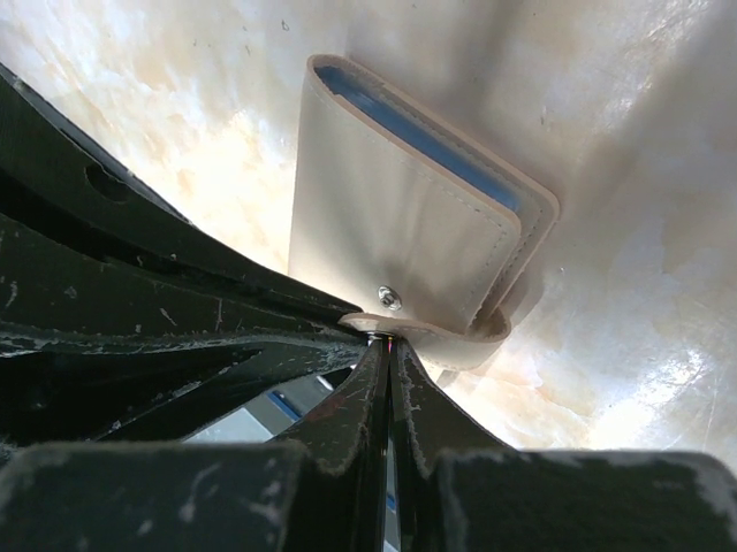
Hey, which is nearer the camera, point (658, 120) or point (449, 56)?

point (658, 120)

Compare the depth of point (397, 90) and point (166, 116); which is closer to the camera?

point (397, 90)

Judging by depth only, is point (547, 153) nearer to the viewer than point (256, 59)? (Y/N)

Y

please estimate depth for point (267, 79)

around 0.169 meters

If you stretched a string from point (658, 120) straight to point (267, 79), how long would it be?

around 0.123 meters

